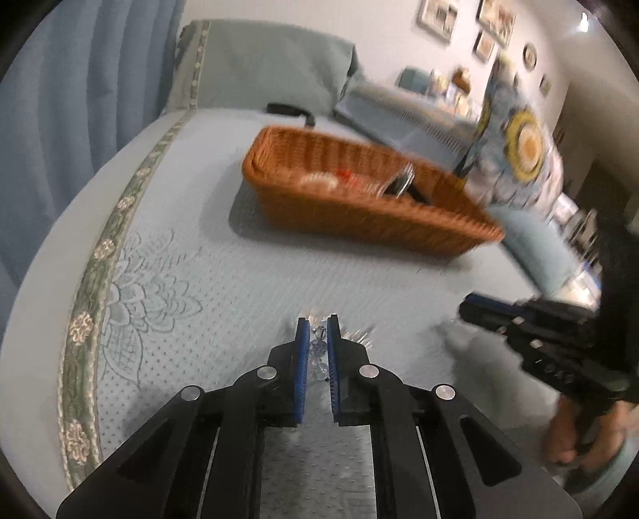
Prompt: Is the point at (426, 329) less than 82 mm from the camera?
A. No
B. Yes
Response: A.

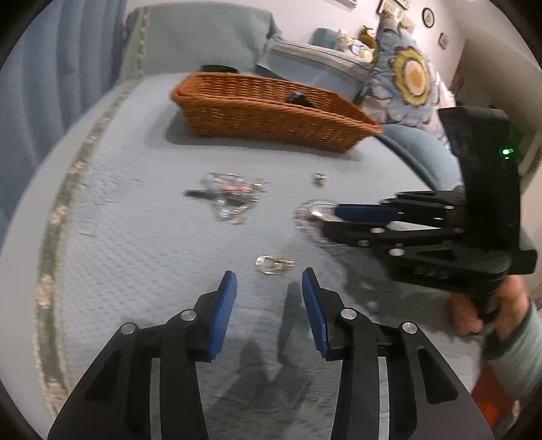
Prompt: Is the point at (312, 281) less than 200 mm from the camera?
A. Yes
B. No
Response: A.

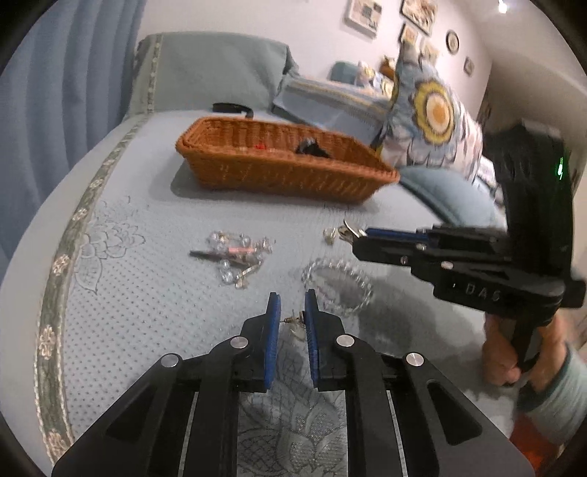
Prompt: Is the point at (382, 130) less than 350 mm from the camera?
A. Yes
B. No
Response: B.

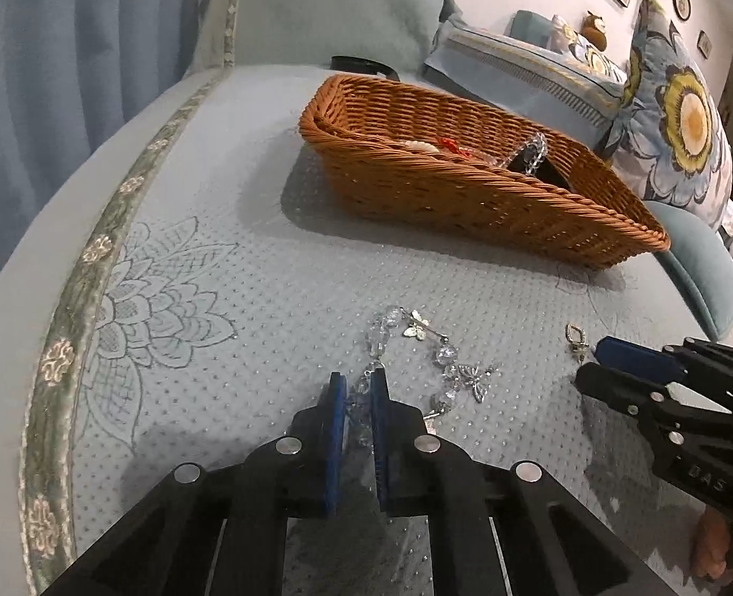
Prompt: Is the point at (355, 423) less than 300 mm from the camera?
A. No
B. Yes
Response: B.

